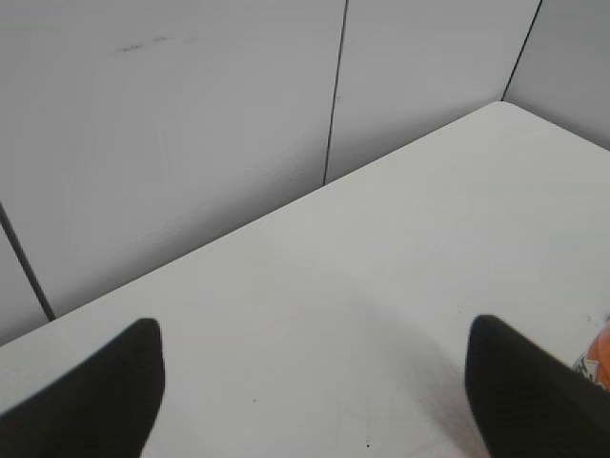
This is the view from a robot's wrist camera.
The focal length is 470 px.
<question>Answer this for the image: point 348,50 closer to the camera than point 298,366?
[A] No
[B] Yes</question>
<answer>[A] No</answer>
<question>distance point 88,319 and point 348,50
[A] 9 inches
[B] 16 inches
[C] 55 inches
[D] 30 inches</question>
<answer>[B] 16 inches</answer>
<question>Judging from the image, how far is point 245,75 from point 109,168?
[A] 6 inches
[B] 4 inches</question>
<answer>[A] 6 inches</answer>
